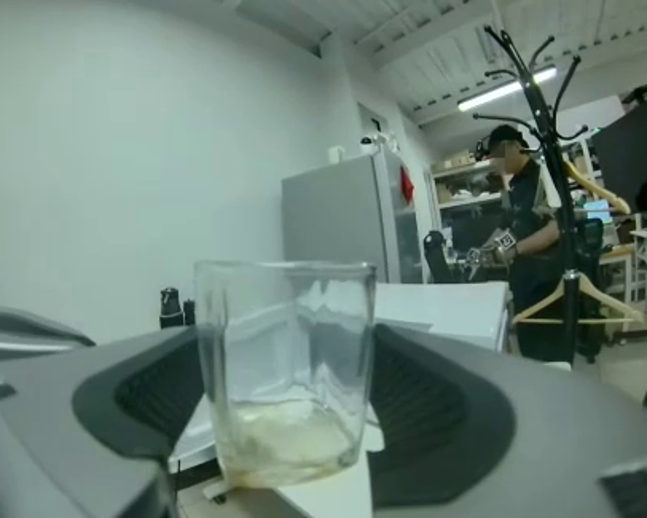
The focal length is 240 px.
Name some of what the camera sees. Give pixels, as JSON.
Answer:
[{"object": "cup", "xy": [284, 372]}]

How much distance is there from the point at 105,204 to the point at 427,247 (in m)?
2.469

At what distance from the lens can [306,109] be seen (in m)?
1.389

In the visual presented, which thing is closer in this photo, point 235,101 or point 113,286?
point 113,286

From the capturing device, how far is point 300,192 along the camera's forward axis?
107.3 centimetres

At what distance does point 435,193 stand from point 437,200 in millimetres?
83

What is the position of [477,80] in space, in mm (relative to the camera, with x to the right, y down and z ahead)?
(1956, -2009, 2198)

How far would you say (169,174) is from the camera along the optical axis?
0.810 metres

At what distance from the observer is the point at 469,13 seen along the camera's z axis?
3.775 feet

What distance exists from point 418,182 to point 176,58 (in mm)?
2706

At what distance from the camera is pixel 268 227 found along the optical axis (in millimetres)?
1174

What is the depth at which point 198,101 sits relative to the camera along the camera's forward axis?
869 mm

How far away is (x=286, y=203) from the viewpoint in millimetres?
1128

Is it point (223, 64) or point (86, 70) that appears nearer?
point (86, 70)

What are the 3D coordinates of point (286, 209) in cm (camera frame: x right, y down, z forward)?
(-17.9, -23.5, 113.3)

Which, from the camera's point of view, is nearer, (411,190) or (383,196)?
(383,196)

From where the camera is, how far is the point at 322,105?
151.3 cm

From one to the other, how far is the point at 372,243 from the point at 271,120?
0.894 m
